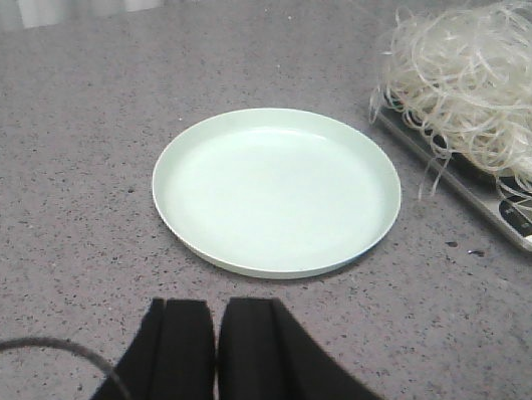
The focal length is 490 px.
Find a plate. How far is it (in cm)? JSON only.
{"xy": [272, 193], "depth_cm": 38.7}
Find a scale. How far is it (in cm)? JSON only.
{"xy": [513, 213], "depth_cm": 34.1}
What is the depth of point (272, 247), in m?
0.346
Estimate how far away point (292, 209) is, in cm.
37.4
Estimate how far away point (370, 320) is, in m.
0.306
